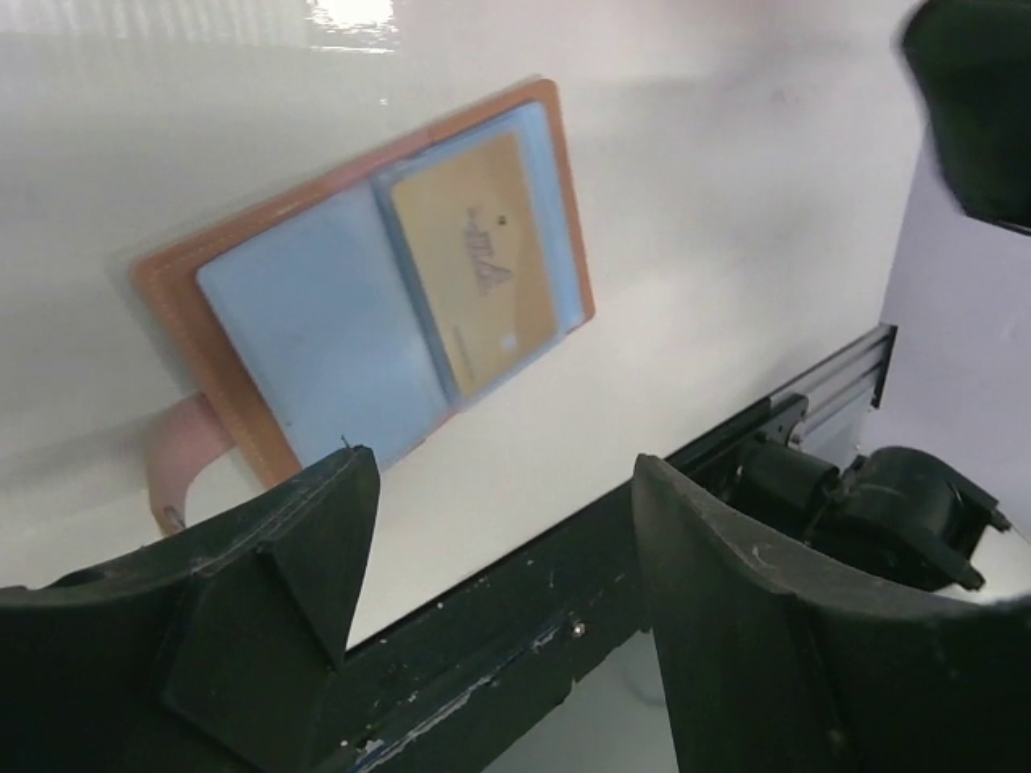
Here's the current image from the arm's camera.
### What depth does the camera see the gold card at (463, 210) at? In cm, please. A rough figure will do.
Approx. 23 centimeters.

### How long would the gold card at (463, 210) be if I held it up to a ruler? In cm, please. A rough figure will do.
Approx. 9 centimeters.

